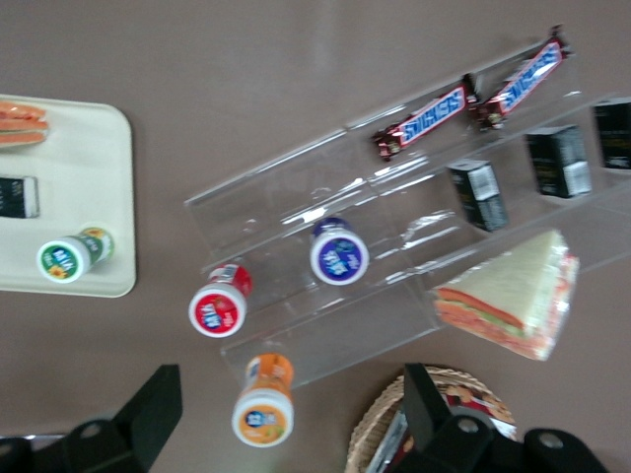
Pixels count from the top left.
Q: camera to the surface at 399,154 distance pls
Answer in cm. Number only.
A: 51.9
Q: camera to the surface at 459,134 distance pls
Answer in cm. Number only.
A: 51.5
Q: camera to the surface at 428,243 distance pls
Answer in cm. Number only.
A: 55.0
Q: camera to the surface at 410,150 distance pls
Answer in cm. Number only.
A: 51.7
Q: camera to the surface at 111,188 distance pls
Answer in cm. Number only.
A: 51.8
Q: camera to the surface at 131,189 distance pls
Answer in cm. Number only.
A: 51.9
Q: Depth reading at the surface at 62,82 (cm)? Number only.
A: 48.6
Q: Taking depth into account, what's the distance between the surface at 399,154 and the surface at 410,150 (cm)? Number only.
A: 1.6
